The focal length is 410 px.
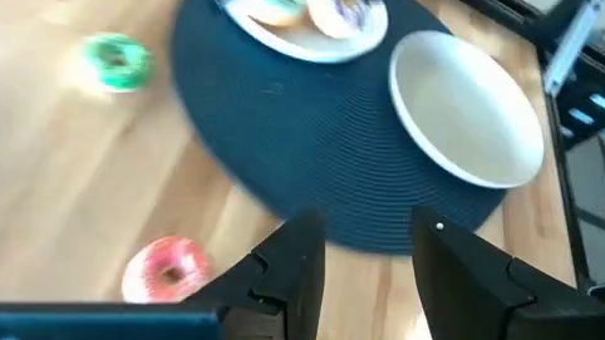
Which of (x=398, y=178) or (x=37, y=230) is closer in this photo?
(x=37, y=230)

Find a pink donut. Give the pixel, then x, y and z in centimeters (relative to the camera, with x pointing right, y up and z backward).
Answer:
(166, 270), at (-8.2, -6.1, -25.9)

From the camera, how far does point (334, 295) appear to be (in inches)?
11.99

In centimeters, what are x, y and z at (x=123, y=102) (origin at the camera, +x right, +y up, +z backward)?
(-13.4, 5.1, -31.7)

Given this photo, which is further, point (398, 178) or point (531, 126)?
point (531, 126)

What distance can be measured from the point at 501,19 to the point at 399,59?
0.304m

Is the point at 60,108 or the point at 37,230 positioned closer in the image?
the point at 37,230

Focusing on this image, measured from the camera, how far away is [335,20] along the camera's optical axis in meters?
0.397

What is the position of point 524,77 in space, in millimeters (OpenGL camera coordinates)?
(324, 136, -561)

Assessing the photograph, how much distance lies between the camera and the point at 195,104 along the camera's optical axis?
13.22 inches

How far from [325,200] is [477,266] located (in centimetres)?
26.7

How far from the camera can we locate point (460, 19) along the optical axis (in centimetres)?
57.2

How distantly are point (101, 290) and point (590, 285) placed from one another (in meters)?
0.437

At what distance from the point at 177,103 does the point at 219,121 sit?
35 mm

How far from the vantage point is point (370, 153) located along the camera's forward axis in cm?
37.7

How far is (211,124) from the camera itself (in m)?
0.332

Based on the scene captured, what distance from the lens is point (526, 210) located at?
42.5 centimetres

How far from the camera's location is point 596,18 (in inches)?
21.25
